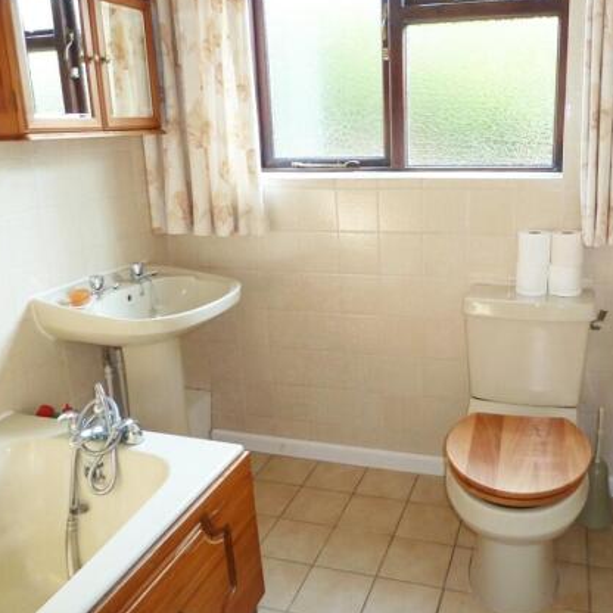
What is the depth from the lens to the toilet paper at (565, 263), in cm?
192.0
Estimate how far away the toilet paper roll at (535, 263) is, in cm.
197.2
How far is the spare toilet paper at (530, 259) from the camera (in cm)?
197.2
